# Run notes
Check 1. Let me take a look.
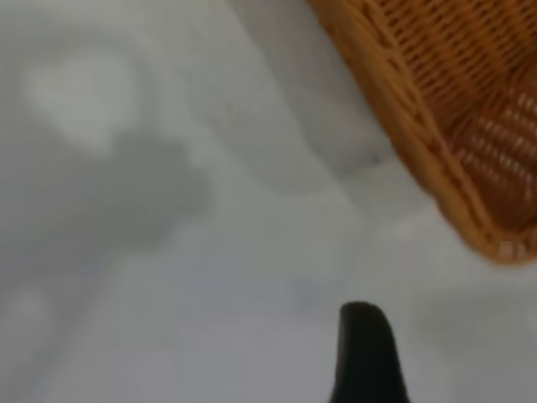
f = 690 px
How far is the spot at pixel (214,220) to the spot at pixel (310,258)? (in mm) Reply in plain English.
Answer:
Straight line: 60 mm.
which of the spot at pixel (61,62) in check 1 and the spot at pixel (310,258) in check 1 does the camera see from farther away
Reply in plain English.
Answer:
The spot at pixel (310,258) in check 1 lies farther out.
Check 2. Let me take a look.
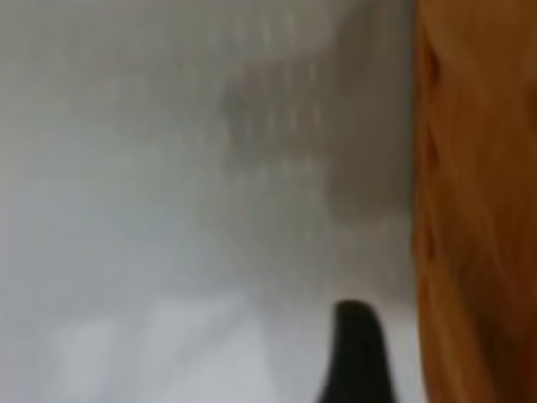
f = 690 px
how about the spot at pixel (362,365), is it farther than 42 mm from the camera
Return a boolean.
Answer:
True
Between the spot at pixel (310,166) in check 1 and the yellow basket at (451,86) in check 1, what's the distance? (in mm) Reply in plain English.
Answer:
~93 mm
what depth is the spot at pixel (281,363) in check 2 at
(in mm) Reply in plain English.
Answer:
Estimated at 208 mm.
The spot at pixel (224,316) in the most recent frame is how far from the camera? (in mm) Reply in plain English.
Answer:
I'd estimate 194 mm.
